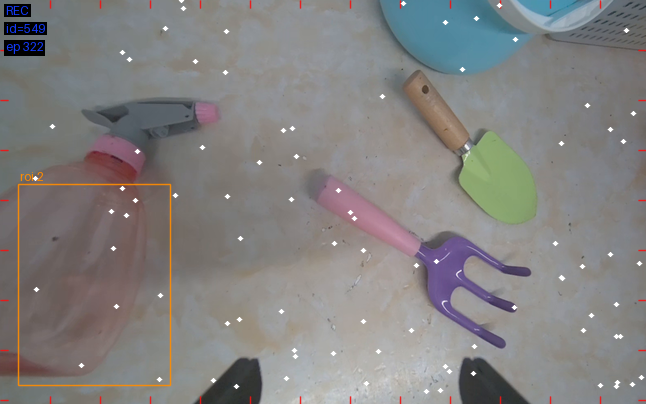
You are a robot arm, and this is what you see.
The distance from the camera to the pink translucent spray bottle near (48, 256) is 159 millimetres.
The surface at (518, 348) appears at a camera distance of 247 millimetres.
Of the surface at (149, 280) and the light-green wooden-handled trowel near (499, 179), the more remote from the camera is the light-green wooden-handled trowel near (499, 179).
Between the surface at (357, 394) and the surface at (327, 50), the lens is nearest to the surface at (357, 394).
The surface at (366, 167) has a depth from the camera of 258 millimetres.
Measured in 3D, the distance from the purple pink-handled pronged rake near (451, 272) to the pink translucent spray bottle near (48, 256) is 277 millimetres.
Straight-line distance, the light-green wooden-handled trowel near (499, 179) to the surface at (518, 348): 159 millimetres.
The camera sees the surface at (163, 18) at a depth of 258 millimetres.
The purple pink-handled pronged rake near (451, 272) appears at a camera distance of 242 millimetres.
